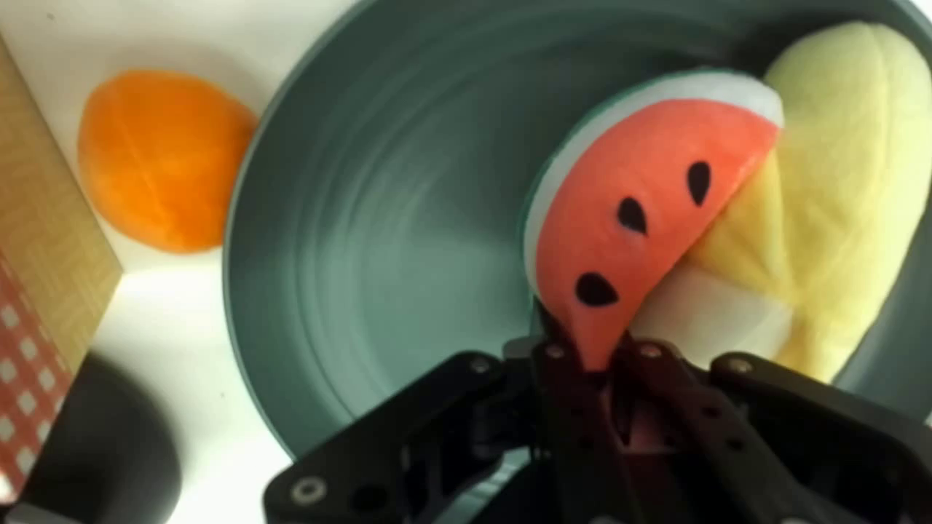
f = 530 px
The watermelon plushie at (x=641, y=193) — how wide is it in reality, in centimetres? Best guess: 4.4 cm.
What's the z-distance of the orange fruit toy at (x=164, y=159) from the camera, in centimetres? 15.6 cm or so.
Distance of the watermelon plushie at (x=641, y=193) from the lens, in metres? About 0.137 m from the camera.
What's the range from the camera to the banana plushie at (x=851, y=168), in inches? Its depth is about 5.7 in.
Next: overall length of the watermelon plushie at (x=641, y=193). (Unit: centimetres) 7.8 cm.
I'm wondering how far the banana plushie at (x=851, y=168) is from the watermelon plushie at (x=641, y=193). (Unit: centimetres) It comes to 6.0 cm.
